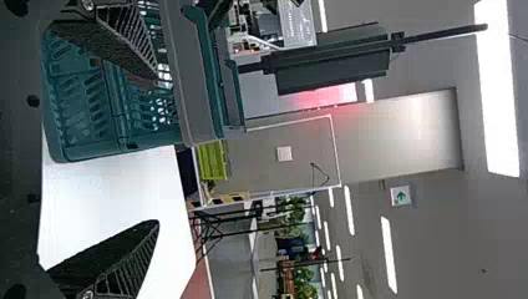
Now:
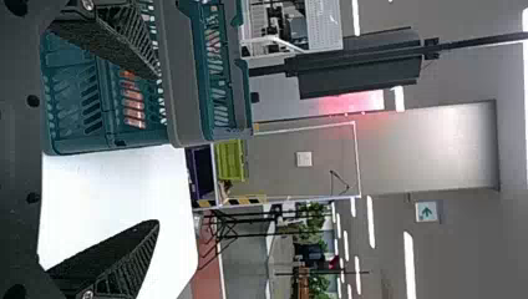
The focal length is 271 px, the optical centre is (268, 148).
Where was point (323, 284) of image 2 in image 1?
[307, 275]
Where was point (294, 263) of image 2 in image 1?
[278, 258]
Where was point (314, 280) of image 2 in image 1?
[298, 273]
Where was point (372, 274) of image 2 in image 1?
[354, 261]
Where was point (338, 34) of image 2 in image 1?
[311, 30]
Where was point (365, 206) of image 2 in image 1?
[343, 195]
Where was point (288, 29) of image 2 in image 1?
[256, 26]
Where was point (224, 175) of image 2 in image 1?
[207, 175]
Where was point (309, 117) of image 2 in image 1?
[286, 113]
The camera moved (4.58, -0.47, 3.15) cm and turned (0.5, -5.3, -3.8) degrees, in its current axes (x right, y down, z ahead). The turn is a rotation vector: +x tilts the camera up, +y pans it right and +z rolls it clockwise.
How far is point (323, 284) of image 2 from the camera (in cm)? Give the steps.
Match in image 1: (307, 275)
Lens distortion: small
Corrected for the turn = (307, 275) rotated by (-0.5, 5.3, 3.8) degrees = (324, 283)
Disparity in x = 324 - 323 = 1 px, too small to triangulate
Depth ≈ 763.2 cm
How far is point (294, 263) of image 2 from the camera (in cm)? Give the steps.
Match in image 1: (278, 258)
Lens distortion: small
Corrected for the turn = (278, 258) rotated by (-0.5, 5.3, 3.8) degrees = (296, 263)
Disparity in x = 296 - 294 = 2 px, too small to triangulate
Depth ≈ 781.2 cm
